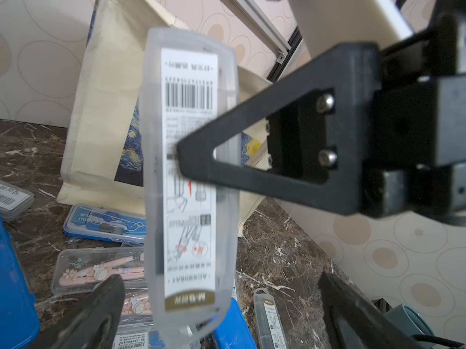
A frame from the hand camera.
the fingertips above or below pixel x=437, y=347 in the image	above
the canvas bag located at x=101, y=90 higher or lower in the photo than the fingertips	higher
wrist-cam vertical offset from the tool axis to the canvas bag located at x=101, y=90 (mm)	up 67
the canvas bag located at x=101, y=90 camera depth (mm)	227
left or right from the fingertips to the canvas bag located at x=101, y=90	left
